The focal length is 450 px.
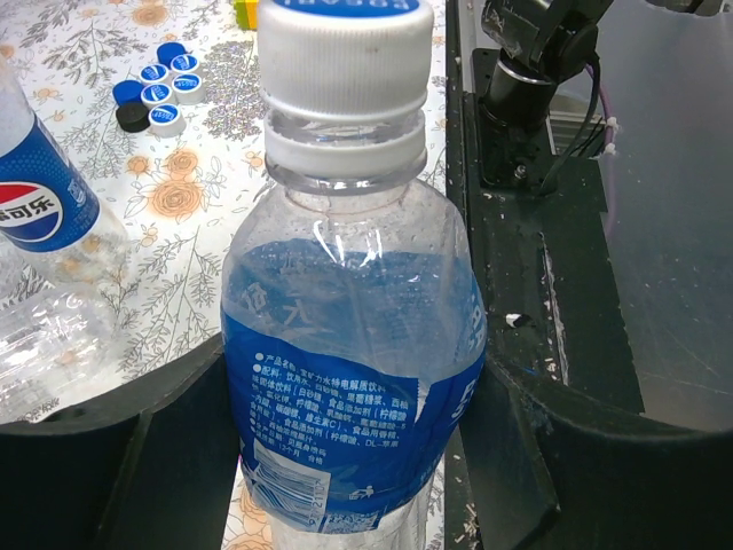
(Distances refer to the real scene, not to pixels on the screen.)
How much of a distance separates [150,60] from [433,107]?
1.003 feet

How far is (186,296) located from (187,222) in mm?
70

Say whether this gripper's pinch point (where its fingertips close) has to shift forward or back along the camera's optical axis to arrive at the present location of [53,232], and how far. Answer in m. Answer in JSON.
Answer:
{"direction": "forward", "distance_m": 0.122}

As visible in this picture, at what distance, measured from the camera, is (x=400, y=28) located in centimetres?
6.6

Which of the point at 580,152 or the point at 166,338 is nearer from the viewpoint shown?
the point at 166,338

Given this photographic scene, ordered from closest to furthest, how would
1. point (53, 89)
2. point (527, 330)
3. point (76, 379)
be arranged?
point (76, 379), point (527, 330), point (53, 89)

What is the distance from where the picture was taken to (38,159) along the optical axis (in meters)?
0.239

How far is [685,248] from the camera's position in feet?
1.277

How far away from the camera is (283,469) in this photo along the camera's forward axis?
0.361ft

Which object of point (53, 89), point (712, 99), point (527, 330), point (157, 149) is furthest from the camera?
point (712, 99)

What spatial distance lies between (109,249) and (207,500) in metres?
0.270

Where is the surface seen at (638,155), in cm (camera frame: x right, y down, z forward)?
(27.9, -12.3, 44.1)

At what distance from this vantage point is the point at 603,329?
34.6 centimetres

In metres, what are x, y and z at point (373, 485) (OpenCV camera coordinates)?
(0.004, 0.050, 0.108)

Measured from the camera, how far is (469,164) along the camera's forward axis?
427 millimetres

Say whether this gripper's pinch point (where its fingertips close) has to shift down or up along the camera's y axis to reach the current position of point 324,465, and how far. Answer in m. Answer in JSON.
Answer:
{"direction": "down", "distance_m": 0.026}

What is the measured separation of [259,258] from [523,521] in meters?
0.072

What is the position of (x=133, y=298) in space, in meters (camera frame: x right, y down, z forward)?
(-0.171, 0.015, 0.340)

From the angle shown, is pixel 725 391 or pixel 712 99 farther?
pixel 712 99

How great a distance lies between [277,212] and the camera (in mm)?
91

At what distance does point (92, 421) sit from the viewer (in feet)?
0.229

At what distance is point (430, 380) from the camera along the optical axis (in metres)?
0.094

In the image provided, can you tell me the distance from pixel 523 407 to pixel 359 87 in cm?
6.3

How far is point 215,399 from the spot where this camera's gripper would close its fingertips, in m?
0.054

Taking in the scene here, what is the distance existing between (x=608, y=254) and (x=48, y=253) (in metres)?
0.424

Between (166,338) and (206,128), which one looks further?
(206,128)

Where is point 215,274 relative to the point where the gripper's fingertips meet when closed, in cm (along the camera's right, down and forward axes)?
(-11.0, -2.2, 20.4)
